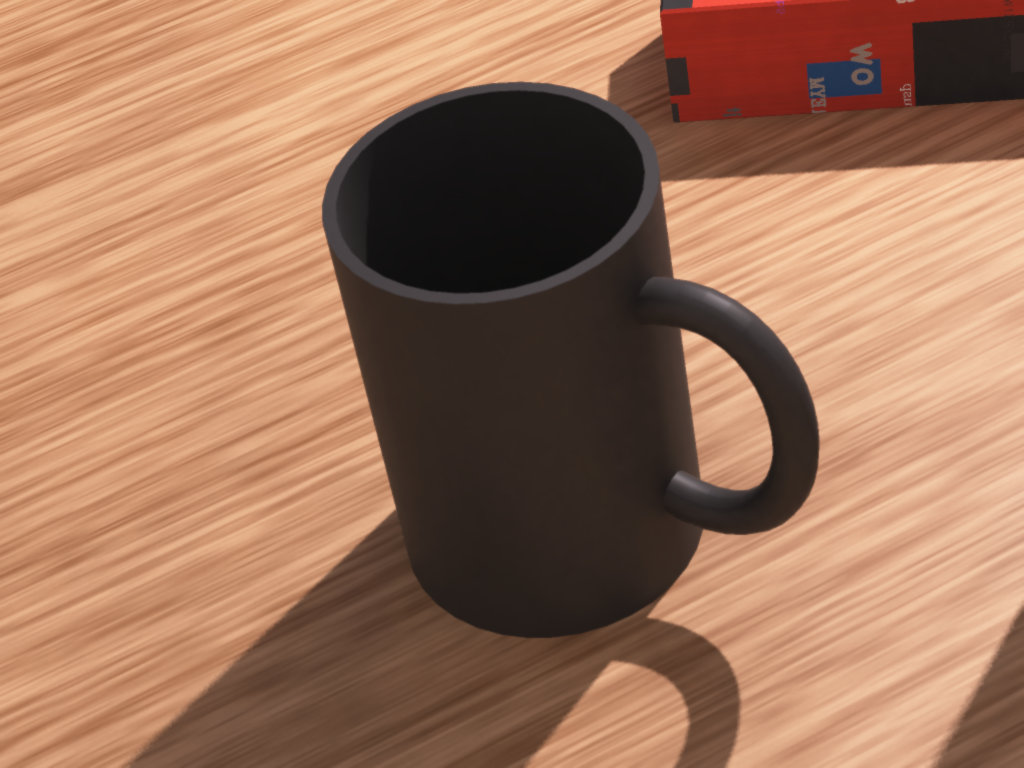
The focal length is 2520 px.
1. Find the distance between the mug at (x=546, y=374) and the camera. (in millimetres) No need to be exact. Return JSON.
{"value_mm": 513}
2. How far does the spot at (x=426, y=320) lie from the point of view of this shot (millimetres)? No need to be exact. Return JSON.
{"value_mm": 505}
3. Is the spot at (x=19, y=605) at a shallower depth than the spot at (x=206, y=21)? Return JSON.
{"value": true}
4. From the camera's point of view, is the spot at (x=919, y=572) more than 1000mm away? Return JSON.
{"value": false}
